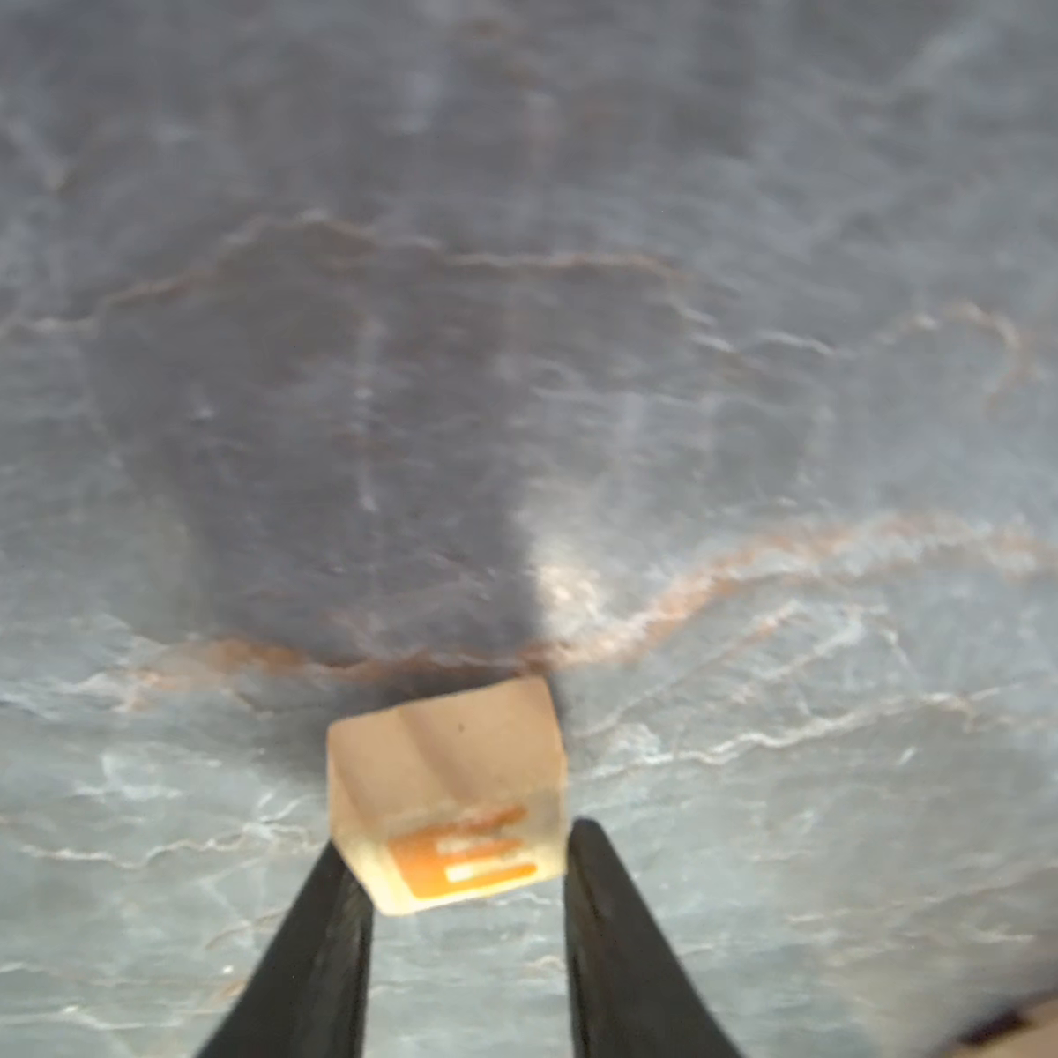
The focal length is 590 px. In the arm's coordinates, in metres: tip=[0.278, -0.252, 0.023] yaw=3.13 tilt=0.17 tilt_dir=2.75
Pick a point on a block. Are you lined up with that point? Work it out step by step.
Block: pixel (447, 773)
Where the gripper would land: (448, 856)
Offset right in the picture ≈ 0.000 m
Offset up in the picture ≈ 0.023 m
Picture right, in the arm's axes = (cos(yaw), sin(yaw)) = (cos(3.13), sin(3.13)) = (-1.000, 0.012)
Picture up, in the arm's axes = (-sin(yaw), cos(yaw)) = (-0.012, -1.000)
Move = offset right × picture right + offset up × picture up = 0.000 × (-1.000, 0.012) + 0.023 × (-0.012, -1.000) = (0.000, -0.023) m
New position = tip + move = (0.278, -0.252) + (0.000, -0.023) = (0.278, -0.275) m
Length of the move = √(0.000² + (-0.023)²) = 0.023 m
Lined up (within 0.02 m)? 0.023 ≥ 0.02, so no
